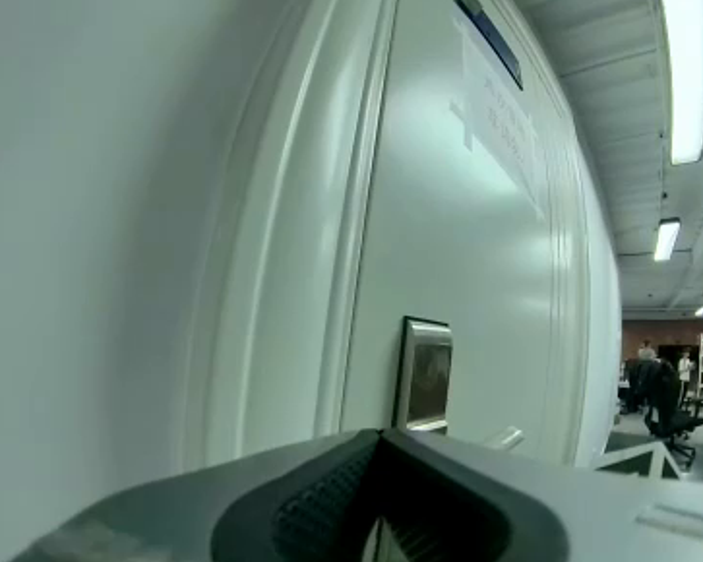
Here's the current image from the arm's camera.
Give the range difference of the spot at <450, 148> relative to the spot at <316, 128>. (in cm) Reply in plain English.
14.8 centimeters farther.
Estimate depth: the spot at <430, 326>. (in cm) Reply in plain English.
27.9 centimeters from the camera.
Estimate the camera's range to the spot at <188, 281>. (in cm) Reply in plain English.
Roughly 14.6 centimeters.
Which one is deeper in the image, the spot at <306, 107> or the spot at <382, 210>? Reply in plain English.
That's the spot at <382, 210>.
